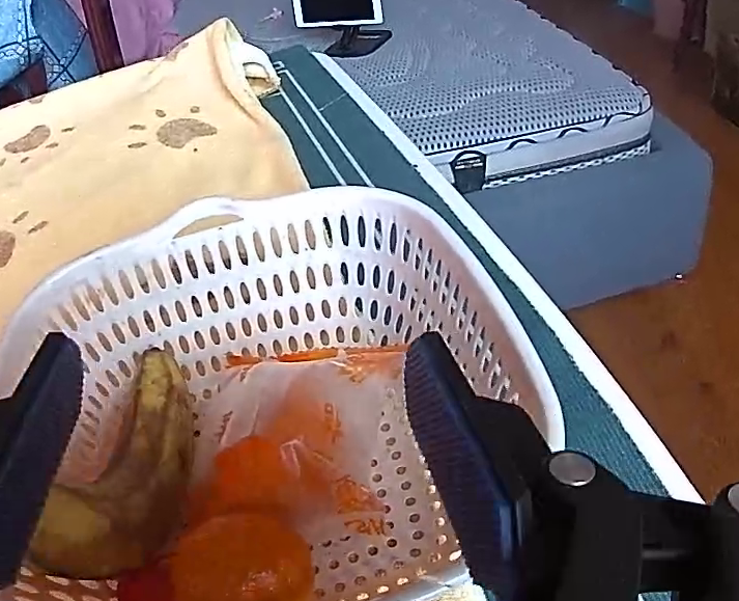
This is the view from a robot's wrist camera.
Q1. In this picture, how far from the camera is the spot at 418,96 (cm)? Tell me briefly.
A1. The depth of the spot at 418,96 is 116.5 centimeters.

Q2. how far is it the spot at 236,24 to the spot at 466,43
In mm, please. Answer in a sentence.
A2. A straight line from the spot at 236,24 to the spot at 466,43 would be 777 millimeters long.

